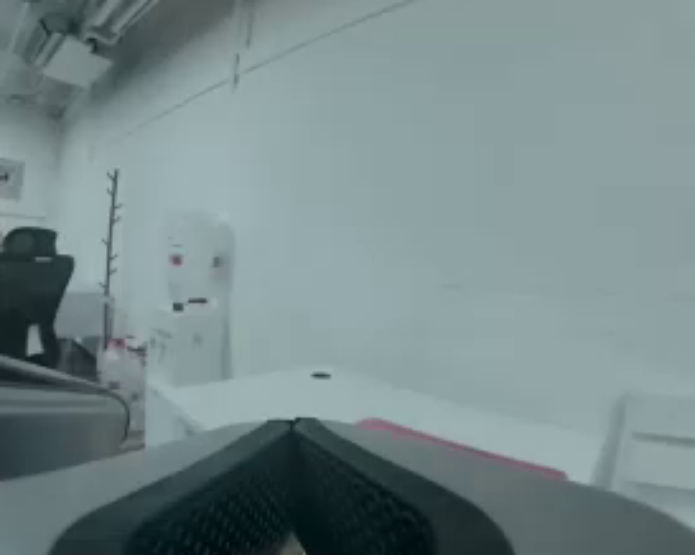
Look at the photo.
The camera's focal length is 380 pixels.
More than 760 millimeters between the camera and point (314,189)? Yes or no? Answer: yes
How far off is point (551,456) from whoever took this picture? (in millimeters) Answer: About 722 millimeters from the camera.
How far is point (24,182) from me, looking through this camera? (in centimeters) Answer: Point (24,182) sits about 372.0 centimeters away.
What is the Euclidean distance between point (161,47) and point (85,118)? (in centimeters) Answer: The distance is about 186.5 centimeters.
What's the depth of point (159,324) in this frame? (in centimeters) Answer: Around 174.5 centimeters.
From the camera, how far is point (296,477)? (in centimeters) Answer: About 10.8 centimeters from the camera.
